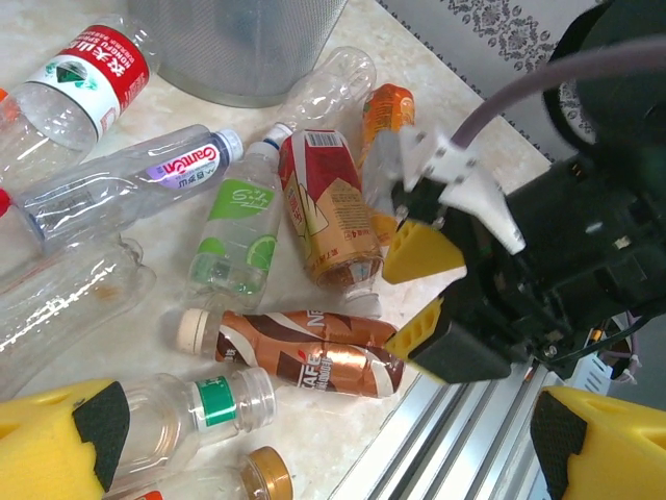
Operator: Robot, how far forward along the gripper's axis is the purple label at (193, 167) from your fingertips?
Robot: Along the tool axis, the purple label at (193, 167) sits beyond the tool tip by 0.259 meters.
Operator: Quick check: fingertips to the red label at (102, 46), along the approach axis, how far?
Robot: Moving straight along its axis, the tool tip reaches the level of the red label at (102, 46) after 0.308 meters.
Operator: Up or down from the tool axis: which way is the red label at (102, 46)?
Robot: For pointing at the red label at (102, 46), the required vertical shift in the gripper frame is up.
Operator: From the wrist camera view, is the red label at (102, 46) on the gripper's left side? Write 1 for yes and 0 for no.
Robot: 1
